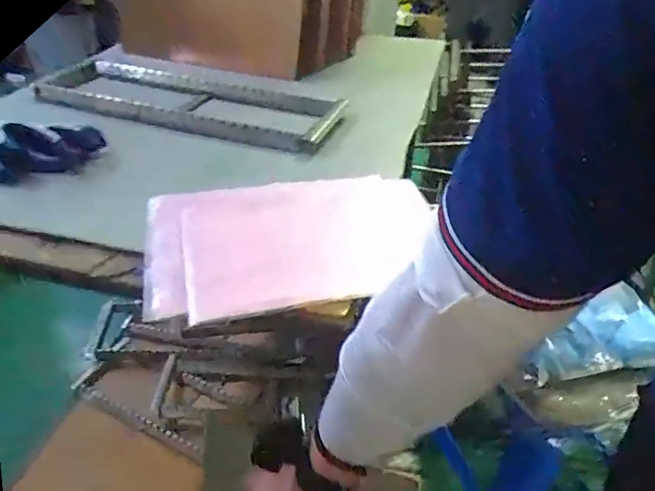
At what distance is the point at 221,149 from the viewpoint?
2.683 feet

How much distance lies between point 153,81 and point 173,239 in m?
0.62

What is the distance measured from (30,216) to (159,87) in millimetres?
405

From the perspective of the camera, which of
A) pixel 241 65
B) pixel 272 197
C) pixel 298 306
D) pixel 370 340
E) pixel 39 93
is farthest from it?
pixel 241 65

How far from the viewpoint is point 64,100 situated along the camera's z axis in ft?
3.03

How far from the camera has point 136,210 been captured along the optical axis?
0.84 m

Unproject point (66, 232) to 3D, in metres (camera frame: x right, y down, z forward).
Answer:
(-0.410, -0.020, 0.824)

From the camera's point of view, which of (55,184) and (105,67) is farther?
(105,67)

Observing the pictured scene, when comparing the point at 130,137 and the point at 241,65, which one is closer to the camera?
the point at 130,137

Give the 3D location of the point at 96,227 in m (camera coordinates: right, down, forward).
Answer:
(-0.368, -0.028, 0.833)

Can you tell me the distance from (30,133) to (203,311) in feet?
1.37

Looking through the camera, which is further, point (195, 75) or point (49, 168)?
point (195, 75)

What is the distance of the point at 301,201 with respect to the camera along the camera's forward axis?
2.231 feet

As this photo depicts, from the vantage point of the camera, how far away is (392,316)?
1.049 feet

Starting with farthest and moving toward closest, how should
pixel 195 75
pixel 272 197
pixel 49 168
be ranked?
pixel 195 75, pixel 49 168, pixel 272 197

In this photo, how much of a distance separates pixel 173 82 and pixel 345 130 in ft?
1.30

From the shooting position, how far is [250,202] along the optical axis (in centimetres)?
65.3

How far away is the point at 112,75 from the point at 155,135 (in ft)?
1.08

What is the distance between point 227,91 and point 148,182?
12.01 inches

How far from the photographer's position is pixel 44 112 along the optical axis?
0.95 meters

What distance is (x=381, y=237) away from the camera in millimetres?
649

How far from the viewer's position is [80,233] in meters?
0.83

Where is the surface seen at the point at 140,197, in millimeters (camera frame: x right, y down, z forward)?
(-296, -75, 827)
